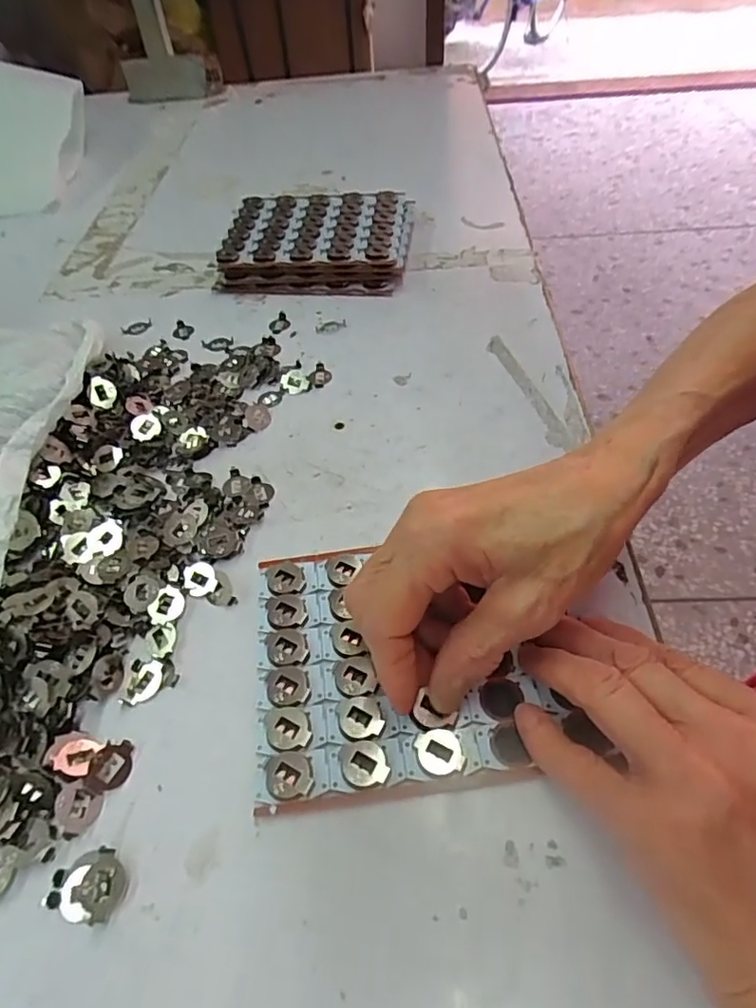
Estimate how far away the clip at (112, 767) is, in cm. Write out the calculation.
Opposite edges: (108, 741), (108, 792)
Actual span ≈ 2.1 cm
Span in the image = 792 - 741 = 51 px
Focal length ≈ 560 px
Distance from the camera = focal length × actual span / span in the image = 560 × 2.1 / 51 = 23.1 cm
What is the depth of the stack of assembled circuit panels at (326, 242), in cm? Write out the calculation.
Opposite edges: (220, 243), (410, 242)
Actual span ≈ 15.8 cm
Span in the image = √((410 - 220)² + (243 - 242)²) = 190 px
Distance from the camera = focal length × actual span / span in the image = 560 × 15.8 / 190 = 46.6 cm
